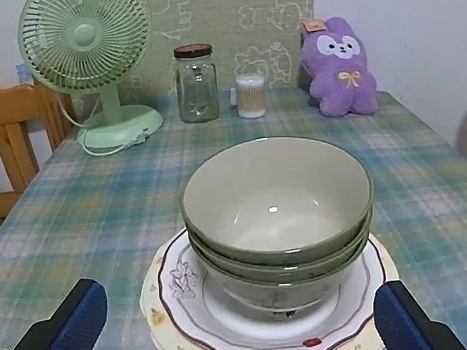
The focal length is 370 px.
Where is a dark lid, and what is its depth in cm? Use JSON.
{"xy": [197, 50], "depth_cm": 61.1}
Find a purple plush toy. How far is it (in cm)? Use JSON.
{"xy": [332, 55], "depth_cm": 65.2}
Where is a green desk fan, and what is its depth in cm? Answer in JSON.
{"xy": [85, 20], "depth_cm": 46.3}
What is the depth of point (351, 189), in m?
0.239
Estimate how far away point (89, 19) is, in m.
0.465
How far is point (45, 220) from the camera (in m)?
0.435
